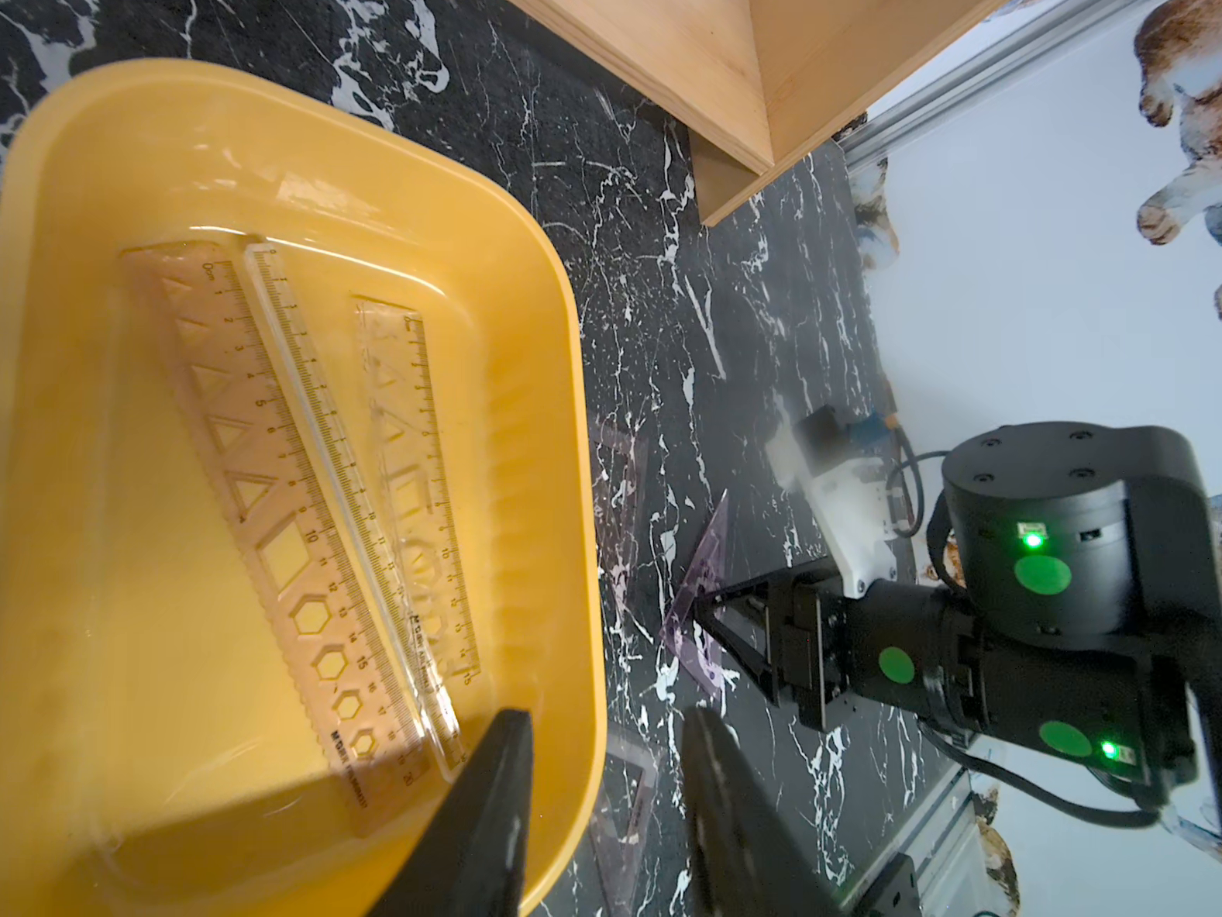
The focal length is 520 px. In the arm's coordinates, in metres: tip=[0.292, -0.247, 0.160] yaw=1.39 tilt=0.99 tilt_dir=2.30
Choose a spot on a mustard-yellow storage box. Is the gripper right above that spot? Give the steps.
Mustard-yellow storage box: pixel (287, 116)
Spot straight below the gripper: (351, 660)
Error right in the image ≈ -0.054 m
Error up in the image ≈ 0.158 m
Image right, in the arm's axes = (cos(yaw), sin(yaw)) = (cos(1.39), sin(1.39)) = (0.180, 0.984)
Image up, in the arm's axes = (-sin(yaw), cos(yaw)) = (-0.984, 0.180)
Move = error right * image right + error up * image up = -0.054 * (0.180, 0.984) + 0.158 * (-0.984, 0.180) = (-0.165, -0.025) m
Goal = tip + move = (0.292, -0.247) + (-0.165, -0.025) = (0.127, -0.272) m
Length of the move = sqrt((-0.165)^2 + (-0.025)^2) = 0.167 m
Lined up (within 0.02 m)? 0.167 >= 0.02, so no
